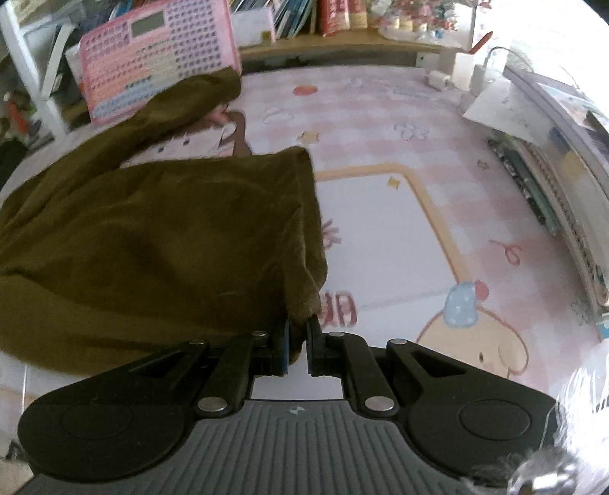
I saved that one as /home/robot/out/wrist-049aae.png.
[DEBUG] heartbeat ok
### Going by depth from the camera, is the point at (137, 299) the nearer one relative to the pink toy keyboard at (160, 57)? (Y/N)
Y

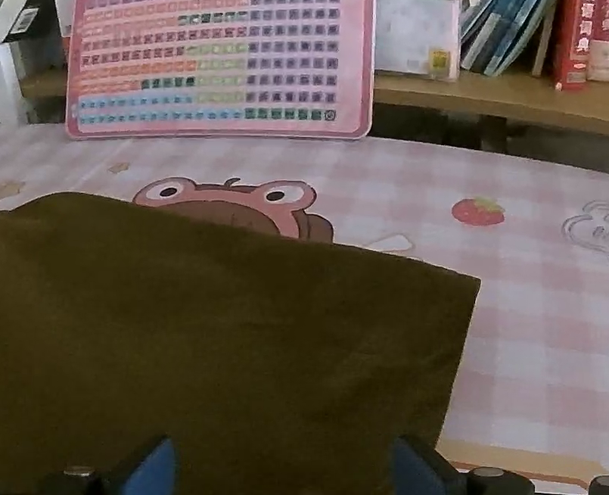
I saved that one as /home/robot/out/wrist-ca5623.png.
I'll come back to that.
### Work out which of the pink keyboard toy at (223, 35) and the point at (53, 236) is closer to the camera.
the point at (53, 236)

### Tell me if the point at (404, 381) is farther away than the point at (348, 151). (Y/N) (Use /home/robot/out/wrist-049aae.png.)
N

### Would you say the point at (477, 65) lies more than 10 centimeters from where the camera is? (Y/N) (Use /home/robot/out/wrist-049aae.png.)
Y

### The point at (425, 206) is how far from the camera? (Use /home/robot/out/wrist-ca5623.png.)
39.2 centimeters

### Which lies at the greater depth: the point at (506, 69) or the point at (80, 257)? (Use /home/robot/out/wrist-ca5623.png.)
the point at (506, 69)

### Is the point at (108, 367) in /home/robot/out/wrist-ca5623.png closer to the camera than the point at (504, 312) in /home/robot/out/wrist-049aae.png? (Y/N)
N

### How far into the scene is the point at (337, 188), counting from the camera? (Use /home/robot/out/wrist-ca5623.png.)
41.9 centimeters

